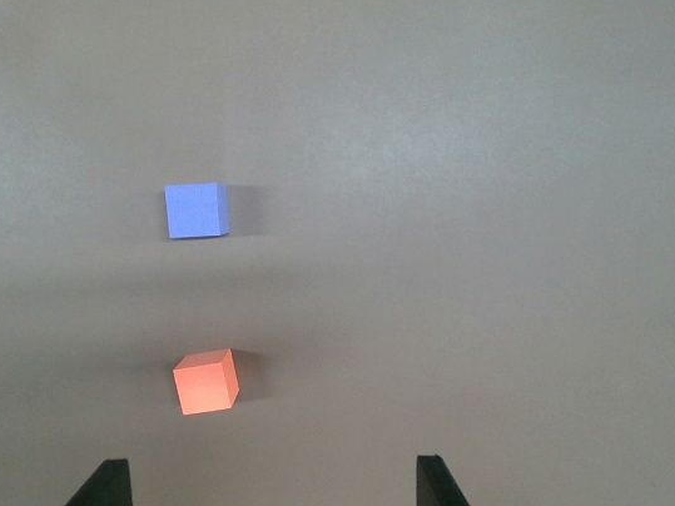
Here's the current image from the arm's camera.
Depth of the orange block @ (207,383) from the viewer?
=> 59.4cm
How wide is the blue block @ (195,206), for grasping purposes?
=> 7.1cm
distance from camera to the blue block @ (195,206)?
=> 55.5cm
